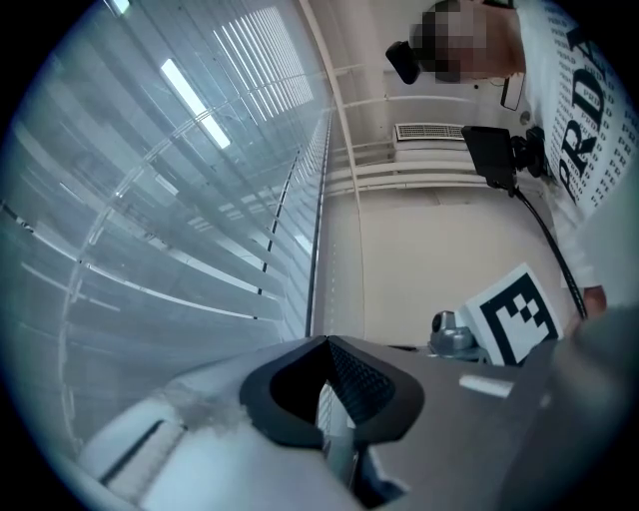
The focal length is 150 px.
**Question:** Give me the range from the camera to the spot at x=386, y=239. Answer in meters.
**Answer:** Approximately 1.836 m

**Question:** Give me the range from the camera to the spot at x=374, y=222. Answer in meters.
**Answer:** Approximately 2.001 m

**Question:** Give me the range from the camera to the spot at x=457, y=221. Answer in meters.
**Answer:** Approximately 1.676 m

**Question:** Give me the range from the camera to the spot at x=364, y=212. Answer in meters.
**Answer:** Approximately 2.121 m

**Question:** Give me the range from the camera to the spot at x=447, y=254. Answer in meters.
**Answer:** Approximately 1.536 m

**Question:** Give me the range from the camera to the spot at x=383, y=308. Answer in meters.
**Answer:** Approximately 1.472 m

